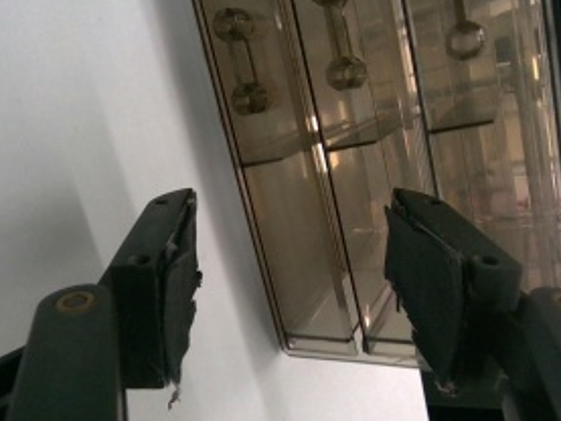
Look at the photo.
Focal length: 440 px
How far does the surface at x=345, y=175 sit from the drawer box at x=373, y=146 (mm)? Digits only.
14
How far does the surface at x=393, y=47 sit from the surface at x=452, y=13 (mm)? Digits only.
18
How far does the surface at x=329, y=349 sit from the surface at x=355, y=162 (mm)? Digits only.
76
How far does the surface at x=19, y=231 sit from the surface at x=13, y=41 (mm)? Digits only.
46
I'm trying to figure out if the surface at x=355, y=162 or the surface at x=13, y=41 is closer to the camera. Which?
surface at x=13, y=41
